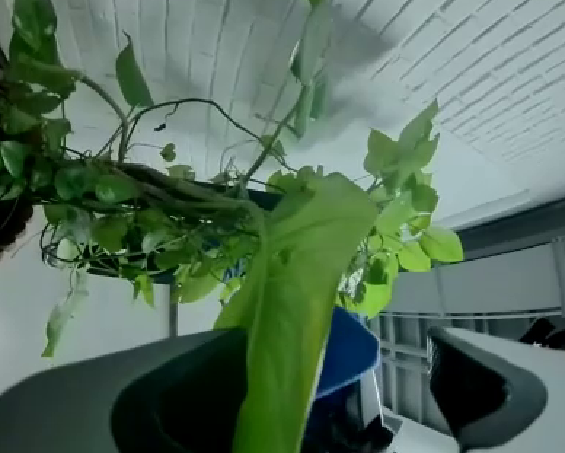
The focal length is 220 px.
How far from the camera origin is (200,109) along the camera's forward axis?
2.245ft

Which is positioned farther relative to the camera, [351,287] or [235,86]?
[235,86]

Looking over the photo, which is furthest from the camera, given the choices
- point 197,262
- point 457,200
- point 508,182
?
point 457,200

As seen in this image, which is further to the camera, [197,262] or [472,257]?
[472,257]

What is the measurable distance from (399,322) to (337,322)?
3.618 metres

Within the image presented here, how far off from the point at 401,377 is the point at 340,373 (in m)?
3.968

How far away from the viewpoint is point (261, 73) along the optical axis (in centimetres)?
54.1

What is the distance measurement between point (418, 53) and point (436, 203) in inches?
16.05

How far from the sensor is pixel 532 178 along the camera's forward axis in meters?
0.794

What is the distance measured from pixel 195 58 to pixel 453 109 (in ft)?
2.629

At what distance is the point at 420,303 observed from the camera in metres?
2.255

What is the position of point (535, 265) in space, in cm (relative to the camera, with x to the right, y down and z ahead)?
(210.5, 36.8, 107.2)

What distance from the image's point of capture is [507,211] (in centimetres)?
141.6

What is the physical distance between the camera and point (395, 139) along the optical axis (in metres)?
0.731

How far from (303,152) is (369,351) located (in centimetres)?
81.2

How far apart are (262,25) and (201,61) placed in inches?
7.66

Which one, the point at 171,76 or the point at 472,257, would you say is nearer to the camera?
the point at 171,76

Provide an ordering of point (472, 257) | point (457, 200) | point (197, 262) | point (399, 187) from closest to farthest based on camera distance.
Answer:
point (399, 187) < point (197, 262) < point (457, 200) < point (472, 257)

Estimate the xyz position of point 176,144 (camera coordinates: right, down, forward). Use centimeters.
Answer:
(-43.8, -32.2, 86.6)

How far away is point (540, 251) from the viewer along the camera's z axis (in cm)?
104.0

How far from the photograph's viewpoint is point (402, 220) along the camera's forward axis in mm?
448

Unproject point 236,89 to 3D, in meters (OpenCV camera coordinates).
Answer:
(-0.151, -0.397, 0.601)

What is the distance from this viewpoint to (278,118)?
27.79 inches
